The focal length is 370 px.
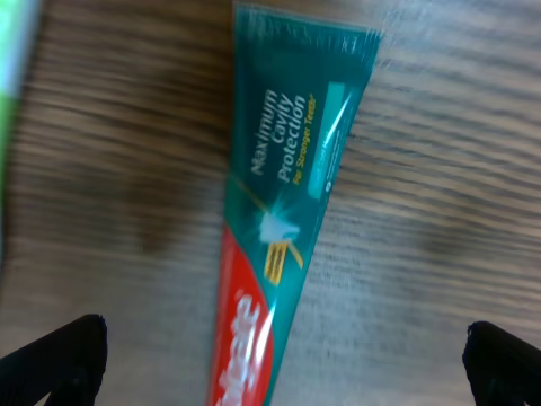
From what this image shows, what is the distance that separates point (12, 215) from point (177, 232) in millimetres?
52

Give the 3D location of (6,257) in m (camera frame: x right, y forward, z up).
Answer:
(-0.087, 0.124, -0.018)

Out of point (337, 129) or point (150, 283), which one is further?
point (150, 283)

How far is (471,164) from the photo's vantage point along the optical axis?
100 mm

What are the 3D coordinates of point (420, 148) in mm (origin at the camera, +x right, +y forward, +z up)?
(42, 100, 15)

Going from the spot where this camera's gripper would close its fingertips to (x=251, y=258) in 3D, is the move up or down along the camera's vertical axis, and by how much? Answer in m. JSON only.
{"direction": "up", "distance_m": 0.019}

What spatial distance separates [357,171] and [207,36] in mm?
54

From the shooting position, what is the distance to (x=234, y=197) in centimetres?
9.7

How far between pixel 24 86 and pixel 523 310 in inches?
6.54

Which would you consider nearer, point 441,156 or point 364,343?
point 441,156

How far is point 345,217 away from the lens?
0.109 meters

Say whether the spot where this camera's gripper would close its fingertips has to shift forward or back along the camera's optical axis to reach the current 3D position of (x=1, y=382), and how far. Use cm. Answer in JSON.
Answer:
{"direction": "back", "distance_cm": 3.1}

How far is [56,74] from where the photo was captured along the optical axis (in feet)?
0.332

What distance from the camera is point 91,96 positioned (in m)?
0.102

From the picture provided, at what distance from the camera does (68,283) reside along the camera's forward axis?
0.412 ft

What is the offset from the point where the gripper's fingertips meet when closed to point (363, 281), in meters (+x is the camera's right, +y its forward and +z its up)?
(0.026, 0.022, 0.009)

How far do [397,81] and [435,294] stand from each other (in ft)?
0.225

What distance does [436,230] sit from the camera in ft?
0.355

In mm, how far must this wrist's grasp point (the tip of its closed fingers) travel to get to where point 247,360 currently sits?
19

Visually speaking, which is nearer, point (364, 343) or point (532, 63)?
point (532, 63)

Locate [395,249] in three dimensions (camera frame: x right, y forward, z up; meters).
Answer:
(0.039, 0.112, -0.015)

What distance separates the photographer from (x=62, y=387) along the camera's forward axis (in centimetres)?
8.2

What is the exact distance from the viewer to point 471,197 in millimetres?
104

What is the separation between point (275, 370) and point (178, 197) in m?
0.059

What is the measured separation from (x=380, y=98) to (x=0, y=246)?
12.7cm
